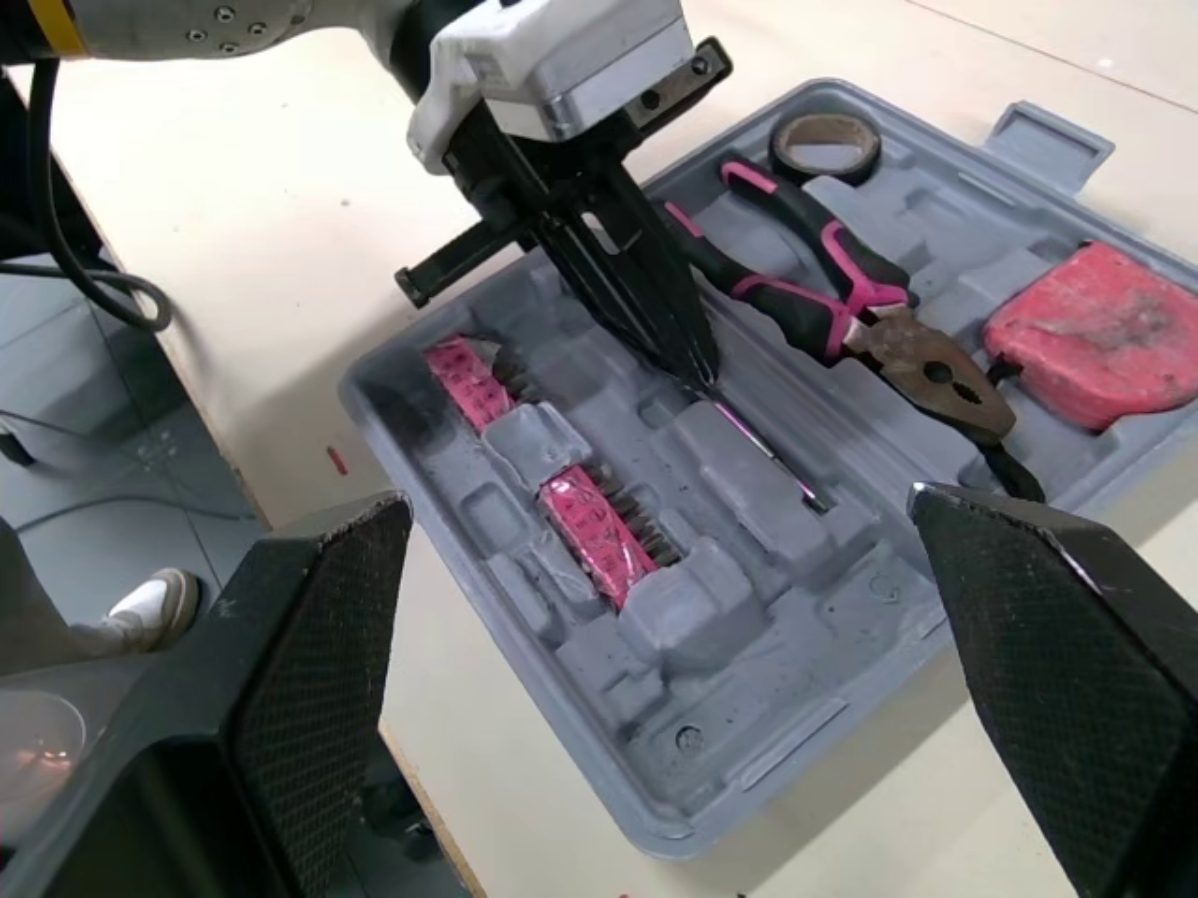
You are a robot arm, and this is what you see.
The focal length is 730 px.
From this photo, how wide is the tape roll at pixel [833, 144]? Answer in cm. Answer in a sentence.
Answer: A gripper closing on the tape roll at pixel [833, 144] needs an opening of about 4.4 centimetres.
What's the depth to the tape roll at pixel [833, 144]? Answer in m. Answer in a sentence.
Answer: Along the camera's viewing axis, the tape roll at pixel [833, 144] is 0.307 metres out.
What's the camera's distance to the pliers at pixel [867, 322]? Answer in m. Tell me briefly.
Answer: The pliers at pixel [867, 322] sits 0.252 metres from the camera.
